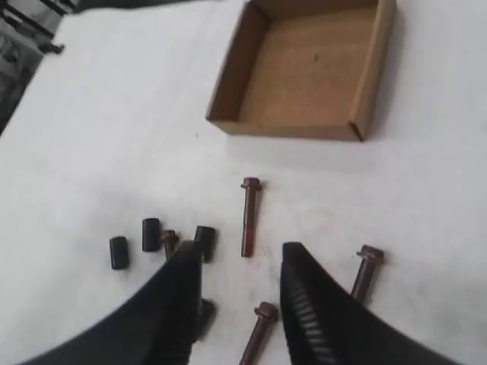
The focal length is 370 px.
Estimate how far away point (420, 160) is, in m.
0.289
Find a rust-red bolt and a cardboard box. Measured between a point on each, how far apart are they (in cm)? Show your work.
Rust-red bolt: at (373, 256), depth ≈ 26.6 cm
Cardboard box: at (300, 74), depth ≈ 38.2 cm
Gap in the image plane ≈ 16.2 cm
Depth gap = 38.2 - 26.6 = 11.6 cm
Distance = √(gap in the image plane² + depth gap²) = √(16.2² + 11.6²) = 19.9 cm
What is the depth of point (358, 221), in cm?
29.5
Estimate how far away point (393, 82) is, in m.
0.326
